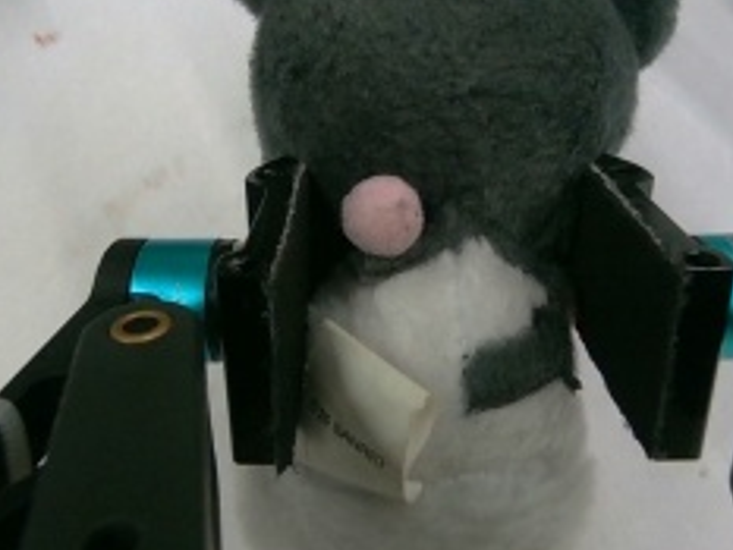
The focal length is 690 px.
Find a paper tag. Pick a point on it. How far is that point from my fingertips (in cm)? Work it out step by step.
Where the fingertips would meet: pixel (424, 234), depth ≈ 11.2 cm
Paper tag: pixel (366, 410), depth ≈ 8.3 cm
Forward = object depth - fingertip depth = 8.3 - 11.2 = -2.9 cm
Right of the fingertips ≈ -0.9 cm
Down from the fingertips ≈ 1.9 cm
Total distance = √(forward² + right² + down²) = √((-2.9)² + (-0.9)² + 1.9²) = 3.6 cm
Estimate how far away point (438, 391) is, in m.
0.085
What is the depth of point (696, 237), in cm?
8.5
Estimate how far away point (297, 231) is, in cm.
8.5
